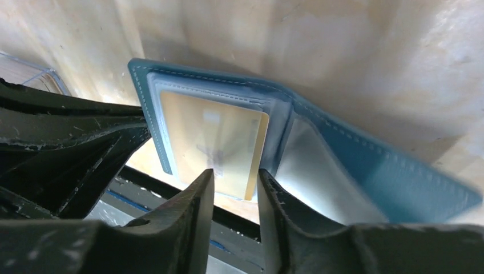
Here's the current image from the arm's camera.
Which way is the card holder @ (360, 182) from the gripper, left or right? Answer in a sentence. To bring the tool in line with the card holder @ (360, 182), nudge it right.
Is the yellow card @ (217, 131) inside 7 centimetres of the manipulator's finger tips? Yes
